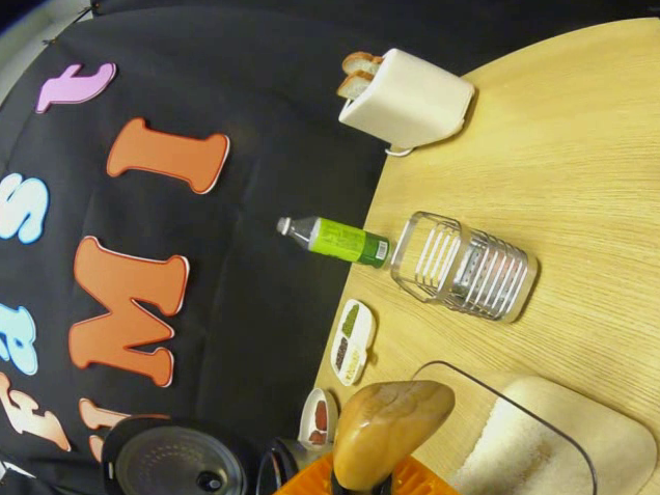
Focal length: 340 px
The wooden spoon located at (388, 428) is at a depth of eight centimetres.
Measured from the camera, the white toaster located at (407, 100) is forty-two centimetres away.
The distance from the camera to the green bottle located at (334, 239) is fifty-three centimetres.
